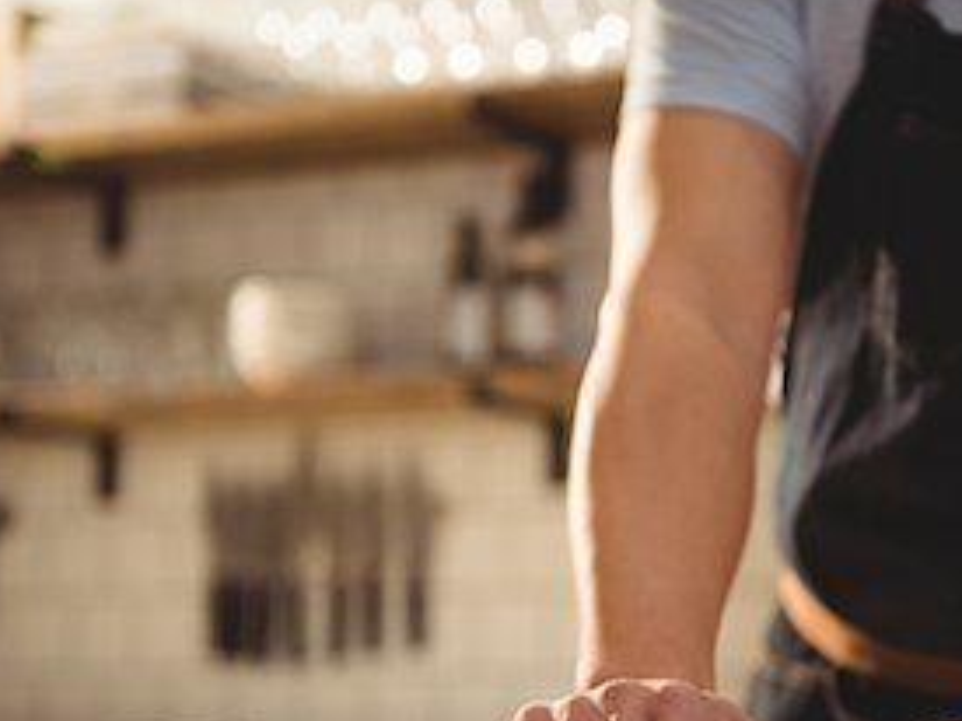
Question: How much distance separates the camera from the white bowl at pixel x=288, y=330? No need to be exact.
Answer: about 3.0m

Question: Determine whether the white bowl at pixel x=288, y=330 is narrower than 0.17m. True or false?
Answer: true

